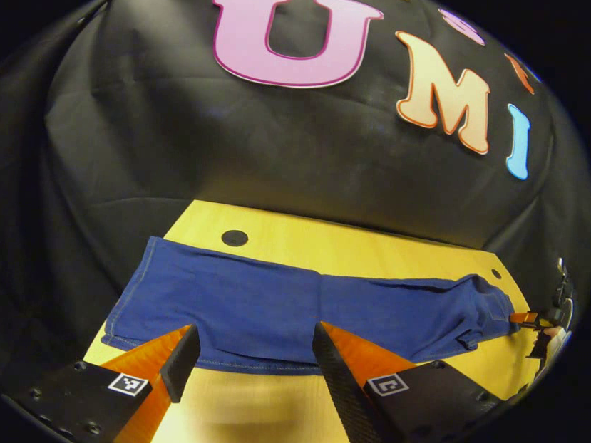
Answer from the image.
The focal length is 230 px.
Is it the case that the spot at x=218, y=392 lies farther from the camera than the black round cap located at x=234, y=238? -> nope
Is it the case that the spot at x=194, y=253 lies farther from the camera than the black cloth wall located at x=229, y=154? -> nope
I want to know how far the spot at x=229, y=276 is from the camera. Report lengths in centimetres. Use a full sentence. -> The spot at x=229, y=276 has a depth from the camera of 32.9 cm.
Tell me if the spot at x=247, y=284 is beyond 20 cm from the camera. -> yep
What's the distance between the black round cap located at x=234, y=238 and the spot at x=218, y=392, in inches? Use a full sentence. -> The straight-line distance between the black round cap located at x=234, y=238 and the spot at x=218, y=392 is 11.9 in.
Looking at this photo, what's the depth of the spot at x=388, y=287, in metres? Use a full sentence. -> The spot at x=388, y=287 is at a depth of 0.370 m.
